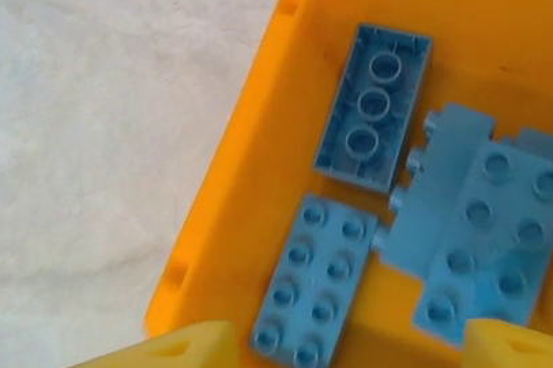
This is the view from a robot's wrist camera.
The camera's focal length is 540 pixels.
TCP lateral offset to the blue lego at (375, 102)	right by 1.2 centimeters
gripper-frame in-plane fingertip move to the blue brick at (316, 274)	left by 1.1 centimeters, down by 6.0 centimeters
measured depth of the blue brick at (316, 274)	20.2 centimeters
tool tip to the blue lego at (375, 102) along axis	13.2 centimeters
